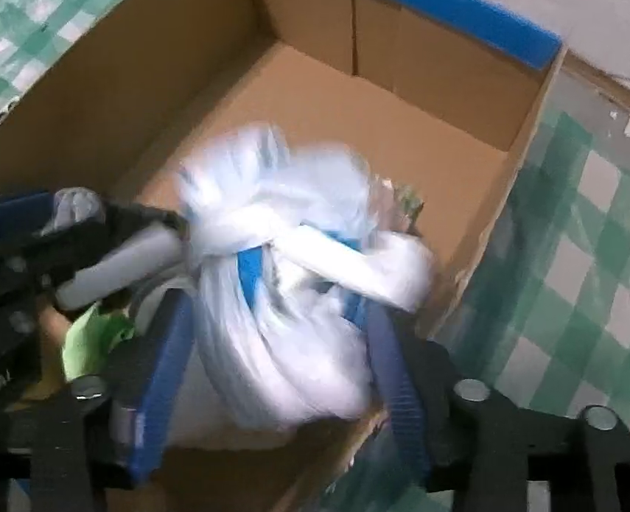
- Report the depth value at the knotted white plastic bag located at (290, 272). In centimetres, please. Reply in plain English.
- The scene depth at the knotted white plastic bag located at (290, 272) is 13.4 cm.
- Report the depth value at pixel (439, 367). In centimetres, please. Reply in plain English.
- The scene depth at pixel (439, 367) is 9.2 cm.
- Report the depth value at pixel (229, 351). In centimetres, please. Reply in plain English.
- The scene depth at pixel (229, 351) is 13.1 cm.
